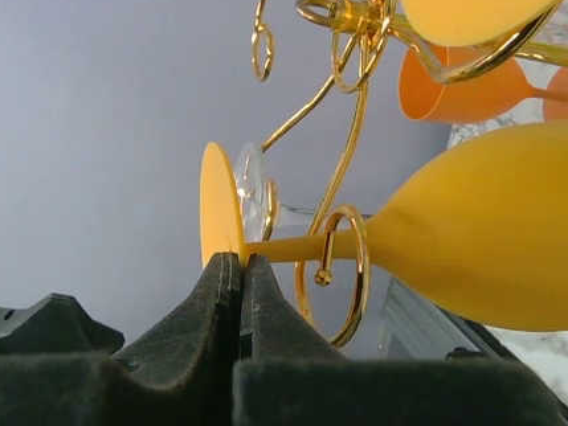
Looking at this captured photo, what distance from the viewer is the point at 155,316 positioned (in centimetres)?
74.2

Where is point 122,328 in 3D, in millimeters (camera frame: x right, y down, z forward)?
(-231, 165, 737)

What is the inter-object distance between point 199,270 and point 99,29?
0.341 meters

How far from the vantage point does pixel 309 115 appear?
690 millimetres

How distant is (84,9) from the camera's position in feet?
1.911

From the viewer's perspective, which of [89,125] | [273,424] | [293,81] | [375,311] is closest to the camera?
[273,424]

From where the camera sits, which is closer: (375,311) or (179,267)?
(179,267)

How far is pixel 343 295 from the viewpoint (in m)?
0.816

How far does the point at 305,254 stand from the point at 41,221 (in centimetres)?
58.6

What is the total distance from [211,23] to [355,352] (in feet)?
1.828

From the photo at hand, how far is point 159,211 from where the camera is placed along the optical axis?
27.08 inches

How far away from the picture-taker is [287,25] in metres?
0.644

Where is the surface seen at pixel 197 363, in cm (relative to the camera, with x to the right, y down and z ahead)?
(-1.2, 2.1, 7.2)

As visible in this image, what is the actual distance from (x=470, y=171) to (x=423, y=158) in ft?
1.955

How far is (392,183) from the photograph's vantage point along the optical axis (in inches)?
29.70

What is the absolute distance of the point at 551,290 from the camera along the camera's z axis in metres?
0.169

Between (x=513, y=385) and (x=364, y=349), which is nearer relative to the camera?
(x=513, y=385)

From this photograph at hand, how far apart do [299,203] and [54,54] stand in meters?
0.366

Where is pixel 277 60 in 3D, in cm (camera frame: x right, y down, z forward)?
(-0.9, -19.5, 65.5)

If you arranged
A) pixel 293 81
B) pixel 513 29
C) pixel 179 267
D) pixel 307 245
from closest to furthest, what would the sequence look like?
pixel 513 29 < pixel 307 245 < pixel 293 81 < pixel 179 267

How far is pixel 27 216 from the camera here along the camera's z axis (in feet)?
2.131

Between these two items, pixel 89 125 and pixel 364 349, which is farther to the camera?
pixel 364 349

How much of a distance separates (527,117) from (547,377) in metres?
0.269
